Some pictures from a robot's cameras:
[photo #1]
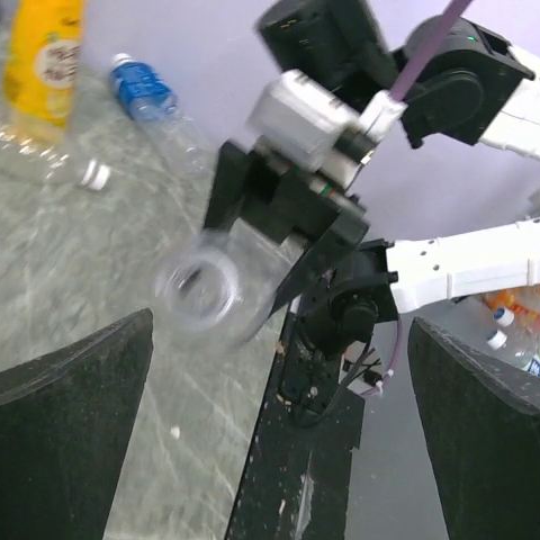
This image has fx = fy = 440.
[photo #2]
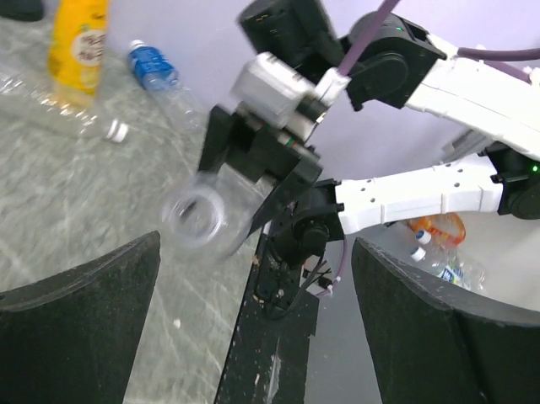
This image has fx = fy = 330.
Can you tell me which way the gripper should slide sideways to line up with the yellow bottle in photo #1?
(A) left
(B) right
(A)
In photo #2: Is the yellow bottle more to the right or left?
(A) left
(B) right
(A)
